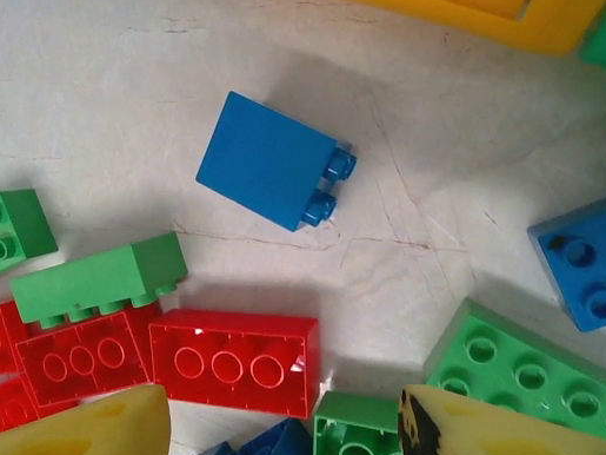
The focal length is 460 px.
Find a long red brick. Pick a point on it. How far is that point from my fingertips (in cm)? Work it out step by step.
Where the fingertips would meet: at (283, 409), depth ≈ 9.3 cm
Long red brick: at (234, 356), depth ≈ 17.1 cm
Forward = object depth - fingertip depth = 17.1 - 9.3 = 7.8 cm
Right of the fingertips ≈ -1.7 cm
Down from the fingertips ≈ 1.0 cm
Straight-line distance = √(forward² + right² + down²) = √(7.8² + (-1.7)² + 1.0²) = 8.0 cm
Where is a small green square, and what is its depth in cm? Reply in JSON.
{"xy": [358, 452], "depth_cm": 16.7}
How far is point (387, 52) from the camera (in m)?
0.159
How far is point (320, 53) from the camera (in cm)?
16.6
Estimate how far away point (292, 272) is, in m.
0.183
